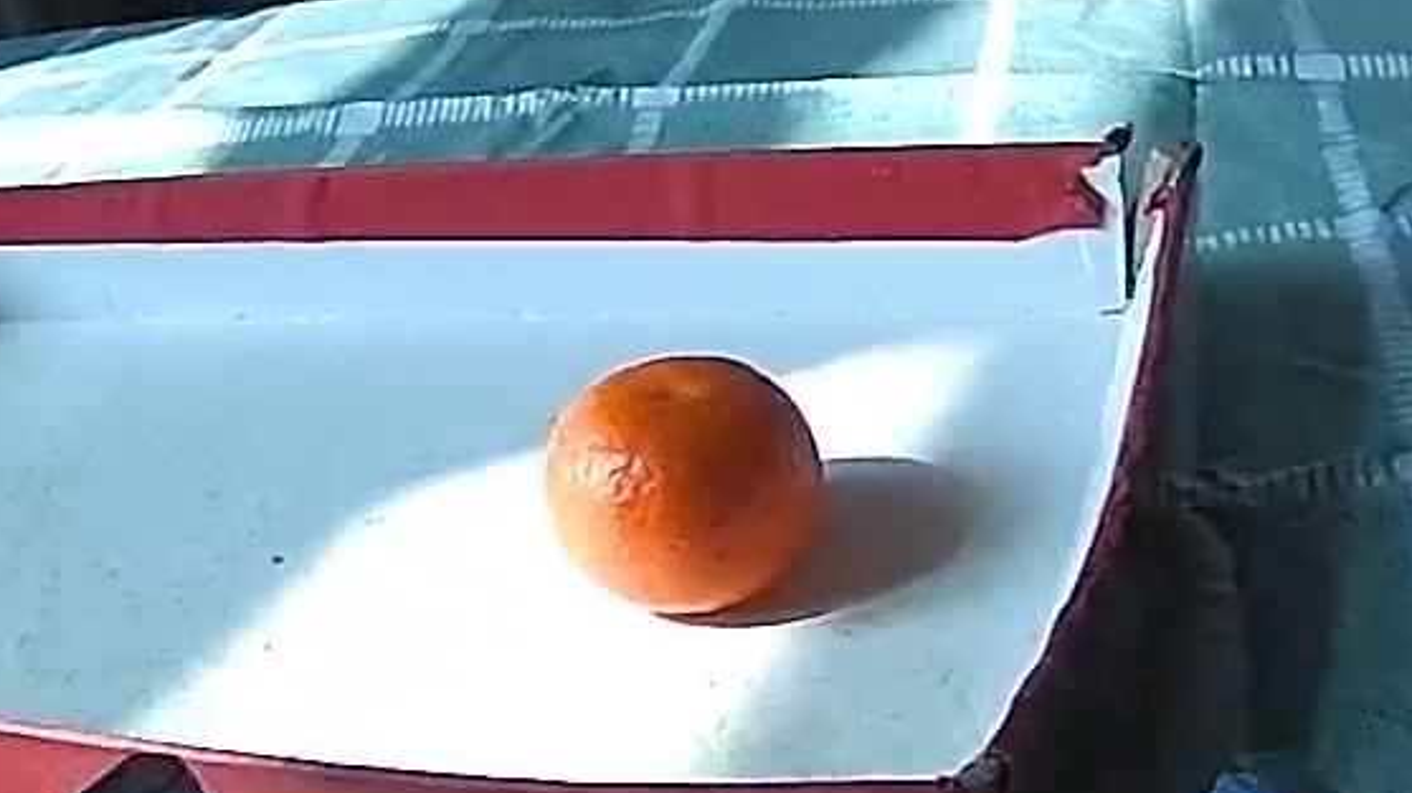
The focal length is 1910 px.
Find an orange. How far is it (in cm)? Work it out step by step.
Location: (680, 464)
Edges: (548, 512), (816, 458)
Apparent size = √((816 − 548)² + (512 − 458)²) = 273 px
Actual size ≈ 4.2 cm
Depth = focal length × actual size / apparent size = 1910 × 4.2 / 273 = 29.4 cm
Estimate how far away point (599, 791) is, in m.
0.21
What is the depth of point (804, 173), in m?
0.38
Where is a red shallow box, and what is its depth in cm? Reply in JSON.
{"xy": [62, 477], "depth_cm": 36.6}
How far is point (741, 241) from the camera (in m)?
0.38
